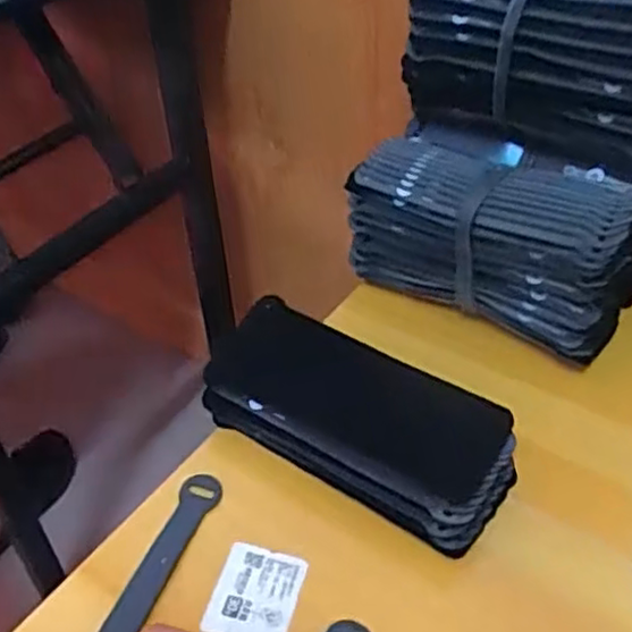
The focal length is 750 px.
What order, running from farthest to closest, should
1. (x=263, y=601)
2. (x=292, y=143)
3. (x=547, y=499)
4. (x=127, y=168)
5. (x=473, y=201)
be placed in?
(x=292, y=143) → (x=127, y=168) → (x=473, y=201) → (x=547, y=499) → (x=263, y=601)

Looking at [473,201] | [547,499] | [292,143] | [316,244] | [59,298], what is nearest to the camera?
[547,499]

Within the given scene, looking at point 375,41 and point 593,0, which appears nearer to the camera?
point 593,0

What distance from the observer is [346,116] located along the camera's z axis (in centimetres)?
97.7

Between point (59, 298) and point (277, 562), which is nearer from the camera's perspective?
point (277, 562)

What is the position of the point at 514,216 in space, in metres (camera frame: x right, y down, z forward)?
(0.139, -0.071, 0.535)

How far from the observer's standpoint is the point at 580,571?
1.509 ft

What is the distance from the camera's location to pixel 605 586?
1.484 ft

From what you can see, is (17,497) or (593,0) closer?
(593,0)

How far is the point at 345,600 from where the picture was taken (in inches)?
18.04

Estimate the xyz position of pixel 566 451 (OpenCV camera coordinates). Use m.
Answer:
(0.167, 0.090, 0.516)

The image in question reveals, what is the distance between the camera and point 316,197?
42.63 inches

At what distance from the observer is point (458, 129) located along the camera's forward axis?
24.12 inches

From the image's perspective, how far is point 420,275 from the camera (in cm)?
61.1

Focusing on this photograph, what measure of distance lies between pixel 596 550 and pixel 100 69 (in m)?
0.720

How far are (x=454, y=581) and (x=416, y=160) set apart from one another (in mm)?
304

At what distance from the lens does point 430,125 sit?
2.049 ft

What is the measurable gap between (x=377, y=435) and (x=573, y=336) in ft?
0.561

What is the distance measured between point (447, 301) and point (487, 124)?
143mm

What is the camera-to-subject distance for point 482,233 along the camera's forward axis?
54.6 cm

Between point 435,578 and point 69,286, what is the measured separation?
947 mm

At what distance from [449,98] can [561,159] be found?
98 millimetres

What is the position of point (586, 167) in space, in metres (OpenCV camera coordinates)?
(0.202, -0.112, 0.572)
